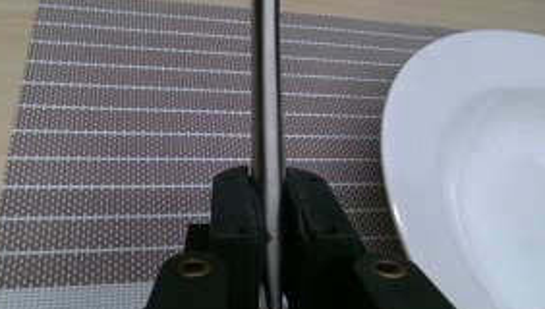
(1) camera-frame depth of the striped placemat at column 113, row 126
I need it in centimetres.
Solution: Estimated at 16.6 centimetres.
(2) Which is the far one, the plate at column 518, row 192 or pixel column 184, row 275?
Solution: The plate at column 518, row 192, I'd say.
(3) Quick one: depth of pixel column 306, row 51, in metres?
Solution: 0.228 metres from the camera.
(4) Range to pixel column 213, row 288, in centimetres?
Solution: The depth is 6.4 centimetres.
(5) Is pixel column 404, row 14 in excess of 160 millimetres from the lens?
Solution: yes
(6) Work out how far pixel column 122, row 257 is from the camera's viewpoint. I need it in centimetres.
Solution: It's 13.6 centimetres away.
